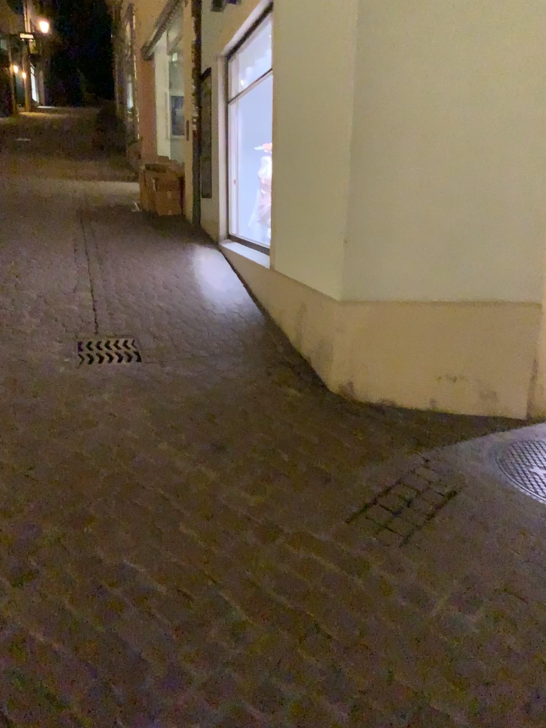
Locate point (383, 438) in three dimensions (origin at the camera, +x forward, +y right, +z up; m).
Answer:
(2.84, 0.53, -0.38)

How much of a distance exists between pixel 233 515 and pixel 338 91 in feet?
6.85

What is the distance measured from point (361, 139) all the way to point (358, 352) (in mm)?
1059

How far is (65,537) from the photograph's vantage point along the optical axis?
6.43ft

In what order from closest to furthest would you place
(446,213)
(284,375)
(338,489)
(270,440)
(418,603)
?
(418,603)
(338,489)
(270,440)
(446,213)
(284,375)

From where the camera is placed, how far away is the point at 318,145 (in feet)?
10.5

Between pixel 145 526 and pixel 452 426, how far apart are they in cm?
168

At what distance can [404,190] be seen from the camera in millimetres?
2943

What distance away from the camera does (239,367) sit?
3.48m

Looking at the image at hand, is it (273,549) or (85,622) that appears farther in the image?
(273,549)

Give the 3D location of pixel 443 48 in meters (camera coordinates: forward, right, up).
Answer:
(2.80, 0.80, 1.43)

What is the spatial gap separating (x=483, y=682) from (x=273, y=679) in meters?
0.55

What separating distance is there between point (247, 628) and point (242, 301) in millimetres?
3296

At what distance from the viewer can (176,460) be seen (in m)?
2.46

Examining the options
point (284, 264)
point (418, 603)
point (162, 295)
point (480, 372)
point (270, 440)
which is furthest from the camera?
point (162, 295)

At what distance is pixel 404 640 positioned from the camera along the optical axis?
1.67m

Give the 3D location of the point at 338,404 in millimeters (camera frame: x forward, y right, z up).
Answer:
(3115, 343, -247)

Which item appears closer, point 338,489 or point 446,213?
point 338,489

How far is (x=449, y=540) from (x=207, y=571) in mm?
866

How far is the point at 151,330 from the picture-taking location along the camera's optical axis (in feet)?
13.3

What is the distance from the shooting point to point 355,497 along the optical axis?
2340 millimetres

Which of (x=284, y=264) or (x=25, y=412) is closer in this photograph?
(x=25, y=412)

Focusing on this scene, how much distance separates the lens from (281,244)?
414cm
